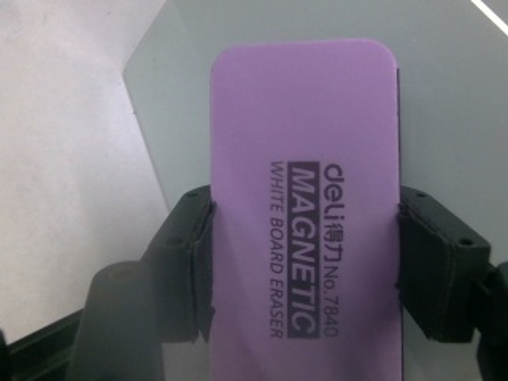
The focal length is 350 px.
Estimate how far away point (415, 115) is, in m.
0.11
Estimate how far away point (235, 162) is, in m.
0.08
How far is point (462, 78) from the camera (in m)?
0.10
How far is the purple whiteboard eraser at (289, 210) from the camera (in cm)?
8.1
